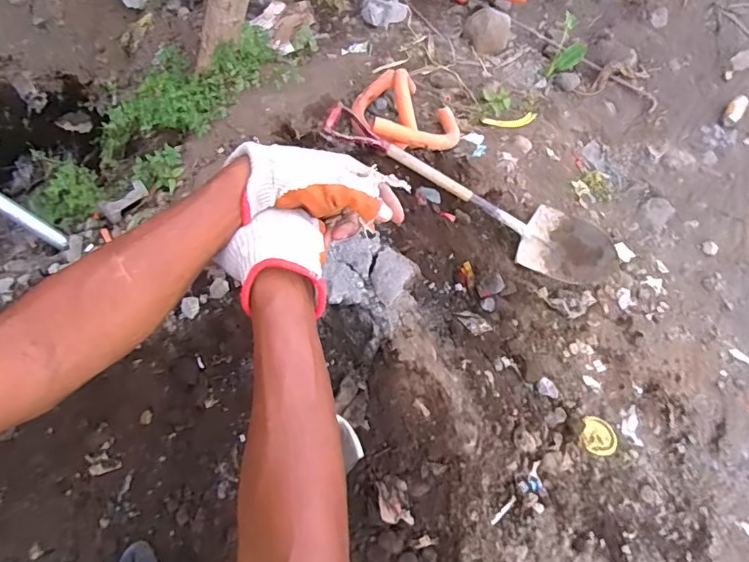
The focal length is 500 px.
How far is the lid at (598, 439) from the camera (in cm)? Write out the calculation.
Endpoints: (598, 417), (598, 457)
Physical size ≈ 10.8 cm
Size in pixels = 457 − 417 = 40 px
Depth = focal length × physical size / size in pixels = 500 × 10.8 / 40 = 135.0 cm
